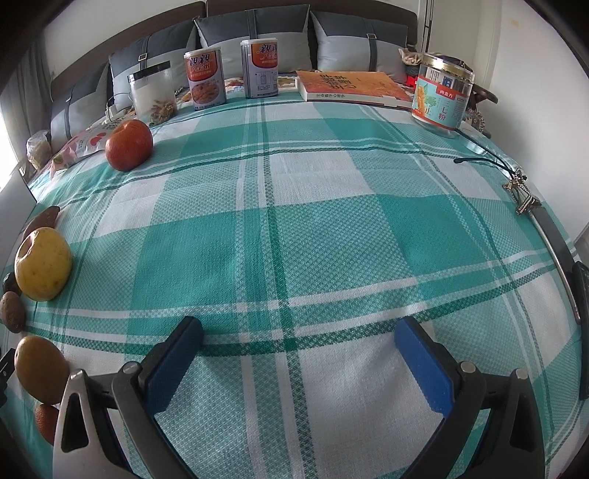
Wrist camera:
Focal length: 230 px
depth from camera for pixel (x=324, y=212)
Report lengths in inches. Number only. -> 6.1
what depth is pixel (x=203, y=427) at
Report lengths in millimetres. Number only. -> 77
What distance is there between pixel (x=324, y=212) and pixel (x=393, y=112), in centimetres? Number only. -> 29.0
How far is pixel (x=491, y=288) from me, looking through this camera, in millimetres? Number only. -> 116
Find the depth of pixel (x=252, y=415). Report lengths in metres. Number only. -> 0.083
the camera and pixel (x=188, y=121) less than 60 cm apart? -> yes
